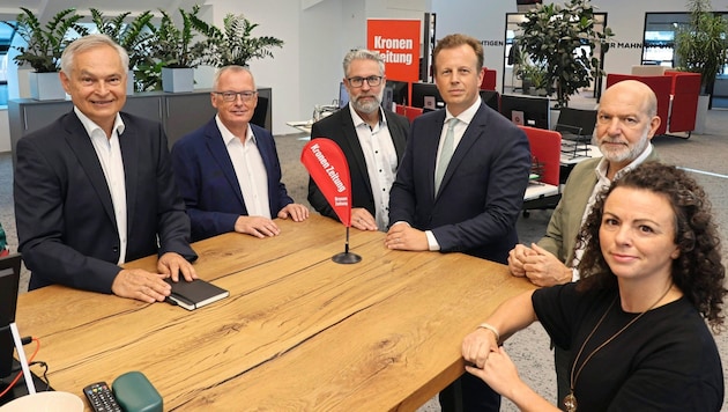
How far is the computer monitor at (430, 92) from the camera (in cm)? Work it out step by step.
Endpoints: (410, 101), (443, 101)
True size ≈ 32.9 cm
Size in the image = 443 - 410 = 33 px
Focal length ≈ 630 px
Distance = focal length · true size / size in the image = 630 · 32.9 / 33 = 628.1 cm
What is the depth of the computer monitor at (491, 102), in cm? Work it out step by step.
Endpoints: (496, 91), (496, 111)
True size ≈ 17.6 cm
Size in the image = 111 - 91 = 20 px
Distance = focal length · true size / size in the image = 630 · 17.6 / 20 = 554.4 cm
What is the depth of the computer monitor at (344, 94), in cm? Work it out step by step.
Endpoints: (342, 81), (341, 107)
True size ≈ 29.0 cm
Size in the image = √((342 - 341)² + (107 - 81)²) = 26 px
Distance = focal length · true size / size in the image = 630 · 29.0 / 26 = 702.7 cm
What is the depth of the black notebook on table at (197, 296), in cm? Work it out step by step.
Endpoints: (170, 290), (229, 295)
True size ≈ 17.6 cm
Size in the image = √((229 - 170)² + (295 - 290)²) = 59 px
Distance = focal length · true size / size in the image = 630 · 17.6 / 59 = 187.9 cm
